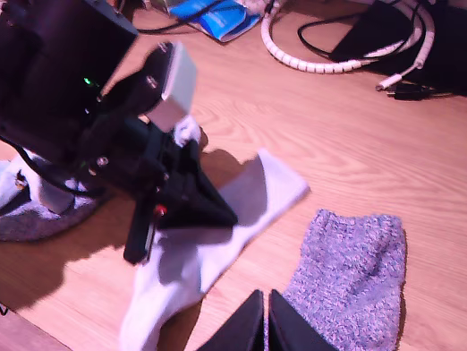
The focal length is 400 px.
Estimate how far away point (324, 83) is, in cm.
50.5
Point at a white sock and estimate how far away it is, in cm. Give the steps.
Location: (188, 259)
Edge pixels: (120, 340), (277, 160)
Apparent size = √((277 − 120)² + (340 − 160)²) = 239 px
Physical size ≈ 23.2 cm
Distance from the camera = focal length × physical size / apparent size = 400 × 23.2 / 239 = 38.8 cm
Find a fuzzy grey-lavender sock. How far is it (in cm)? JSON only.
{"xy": [343, 288], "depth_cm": 32.5}
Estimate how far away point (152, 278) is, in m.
0.330
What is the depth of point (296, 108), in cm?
48.3
